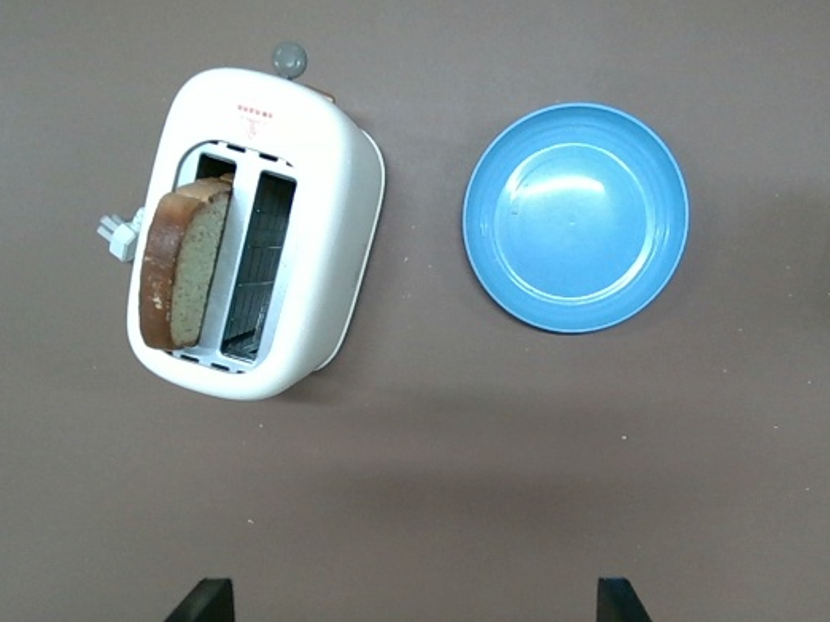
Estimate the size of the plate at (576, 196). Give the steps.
Actual span ≈ 19.9 cm
Opposite edges: (575, 104), (575, 333)
Span in the image = 333 − 104 = 229 px
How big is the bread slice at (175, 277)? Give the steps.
Actual span ≈ 10.5 cm
Opposite edges: (160, 347), (196, 182)
Span in the image = √((196 − 160)² + (347 − 182)²) = 169 px
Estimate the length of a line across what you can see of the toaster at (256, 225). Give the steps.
Actual span ≈ 21.7 cm
Opposite edges: (213, 395), (293, 82)
Span in the image = √((293 − 213)² + (395 − 82)²) = 323 px
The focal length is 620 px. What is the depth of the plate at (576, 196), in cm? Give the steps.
Distance = focal length × actual span ÷ span in the image = 620 × 19.9 ÷ 229 = 53.9 cm
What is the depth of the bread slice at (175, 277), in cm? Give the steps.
Distance = focal length × actual span ÷ span in the image = 620 × 10.5 ÷ 169 = 38.5 cm
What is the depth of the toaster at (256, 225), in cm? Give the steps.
Distance = focal length × actual span ÷ span in the image = 620 × 21.7 ÷ 323 = 41.7 cm
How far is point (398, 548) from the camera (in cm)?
62.0
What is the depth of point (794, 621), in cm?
62.7
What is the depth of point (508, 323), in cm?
58.1
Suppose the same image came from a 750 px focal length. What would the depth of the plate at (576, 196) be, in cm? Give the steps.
Distance = focal length × actual span ÷ span in the image = 750 × 19.9 ÷ 229 = 65.2 cm
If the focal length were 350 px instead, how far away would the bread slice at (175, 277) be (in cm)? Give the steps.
Distance = focal length × actual span ÷ span in the image = 350 × 10.5 ÷ 169 = 21.7 cm
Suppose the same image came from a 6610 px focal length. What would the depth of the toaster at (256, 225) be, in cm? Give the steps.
Distance = focal length × actual span ÷ span in the image = 6610 × 21.7 ÷ 323 = 444.1 cm
